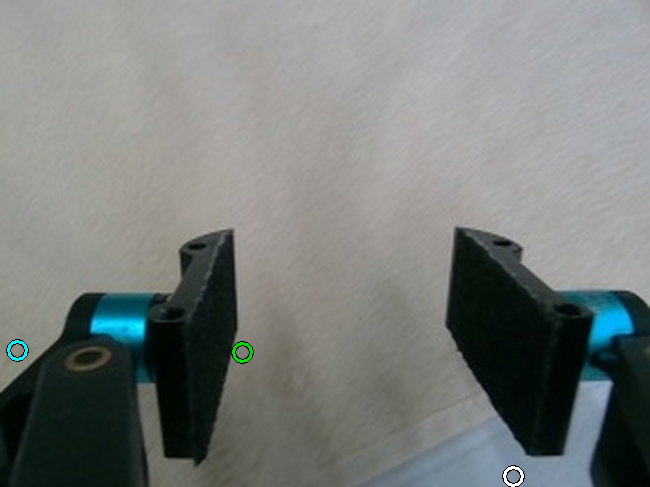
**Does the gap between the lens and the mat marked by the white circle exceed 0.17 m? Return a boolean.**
False

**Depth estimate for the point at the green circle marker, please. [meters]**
The depth is 0.130 m.

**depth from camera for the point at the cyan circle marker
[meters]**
Looks like 0.125 m.

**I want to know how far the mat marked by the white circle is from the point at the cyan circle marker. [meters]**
Close to 0.128 m.

